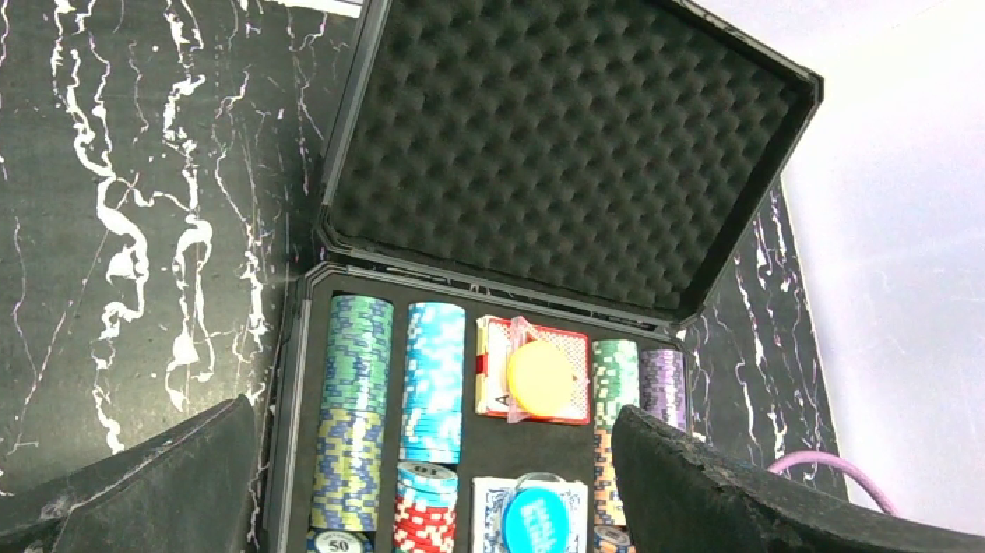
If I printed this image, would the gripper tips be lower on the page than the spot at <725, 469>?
No.
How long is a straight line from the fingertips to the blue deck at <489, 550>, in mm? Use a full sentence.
The separation between the fingertips and the blue deck at <489, 550> measures 257 millimetres.
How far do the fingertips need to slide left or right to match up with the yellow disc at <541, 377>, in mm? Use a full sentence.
Taken left-right from the claw, the yellow disc at <541, 377> is located 70 millimetres right.
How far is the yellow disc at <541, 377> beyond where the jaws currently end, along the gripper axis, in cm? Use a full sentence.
Moving straight along its axis, the tool tip reaches the level of the yellow disc at <541, 377> after 15.3 centimetres.
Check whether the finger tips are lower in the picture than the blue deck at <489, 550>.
No.
